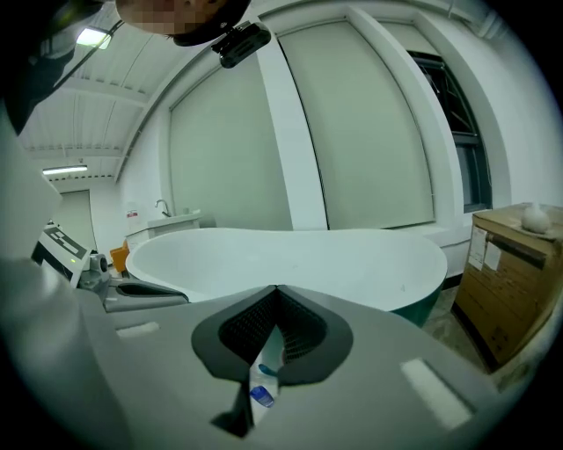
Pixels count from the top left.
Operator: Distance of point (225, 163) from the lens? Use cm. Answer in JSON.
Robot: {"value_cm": 101}
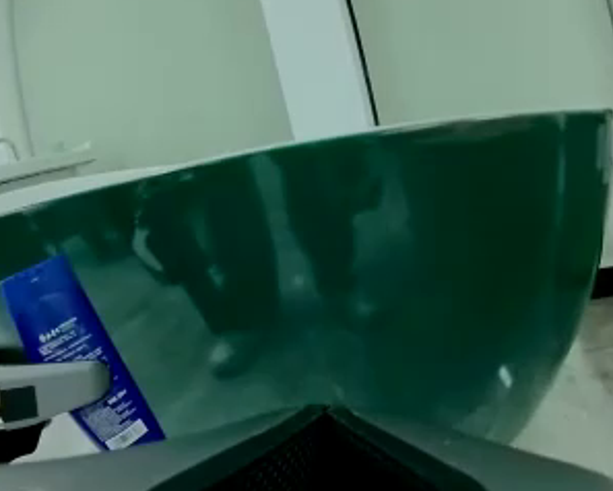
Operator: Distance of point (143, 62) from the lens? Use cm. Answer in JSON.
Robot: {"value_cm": 99}
